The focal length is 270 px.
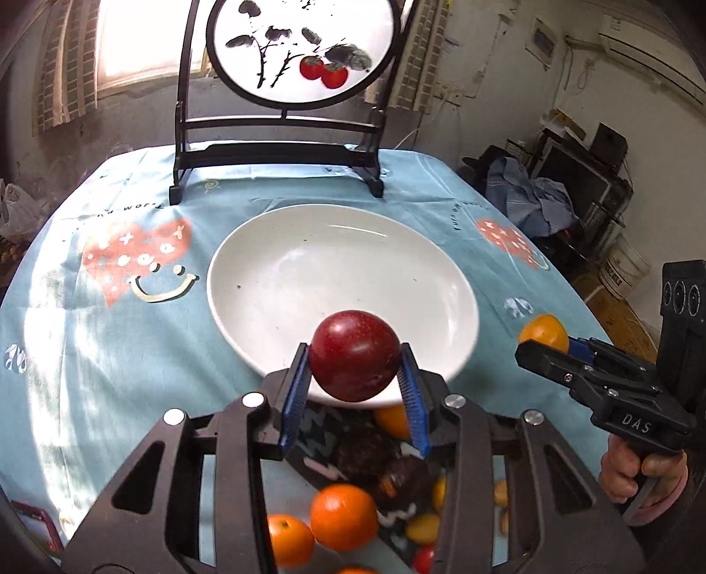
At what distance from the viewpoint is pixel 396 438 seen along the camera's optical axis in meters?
0.181

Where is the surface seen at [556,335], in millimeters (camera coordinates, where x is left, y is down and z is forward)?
(-131, 35, 136)

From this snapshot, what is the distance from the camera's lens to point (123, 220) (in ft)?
0.859

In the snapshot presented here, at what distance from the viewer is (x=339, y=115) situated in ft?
3.134

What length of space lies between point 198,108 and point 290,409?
1091 mm

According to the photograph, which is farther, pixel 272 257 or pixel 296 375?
pixel 272 257

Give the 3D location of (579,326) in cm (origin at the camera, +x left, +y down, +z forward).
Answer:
(-37.3, 7.5, 32.7)

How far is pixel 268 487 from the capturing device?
5.37 inches

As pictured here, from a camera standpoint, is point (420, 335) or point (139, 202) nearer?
point (420, 335)

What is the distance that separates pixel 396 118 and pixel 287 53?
0.825m

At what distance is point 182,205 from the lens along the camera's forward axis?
12.44 inches

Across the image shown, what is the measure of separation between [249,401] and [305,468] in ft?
0.385

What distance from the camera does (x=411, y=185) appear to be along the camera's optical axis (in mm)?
517

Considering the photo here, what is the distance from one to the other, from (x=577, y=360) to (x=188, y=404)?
0.262 m

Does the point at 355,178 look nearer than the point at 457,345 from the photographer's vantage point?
No

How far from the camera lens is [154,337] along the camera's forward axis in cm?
18.5

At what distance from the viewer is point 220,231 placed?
0.973 ft

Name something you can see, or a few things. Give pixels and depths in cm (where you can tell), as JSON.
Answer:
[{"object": "white plate", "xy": [247, 247], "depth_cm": 26.3}, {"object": "dark red fruit", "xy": [355, 355], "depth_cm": 9.5}, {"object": "painted round screen", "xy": [304, 48]}, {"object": "tabletop", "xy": [110, 353]}]
